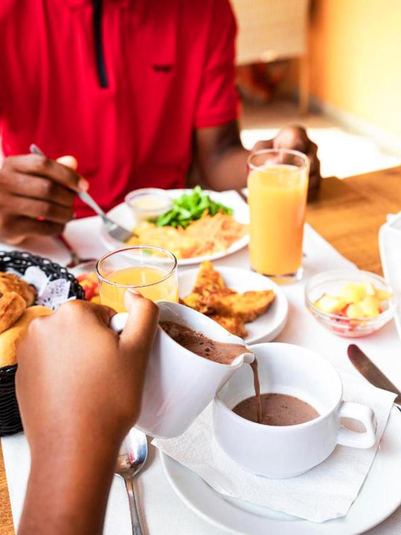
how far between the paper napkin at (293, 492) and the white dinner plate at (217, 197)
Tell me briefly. About 552 millimeters.
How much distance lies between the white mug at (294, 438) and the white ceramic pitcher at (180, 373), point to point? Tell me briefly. I'd say 104 millimeters.
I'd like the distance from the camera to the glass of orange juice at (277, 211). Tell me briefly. I'd say 945 millimeters.
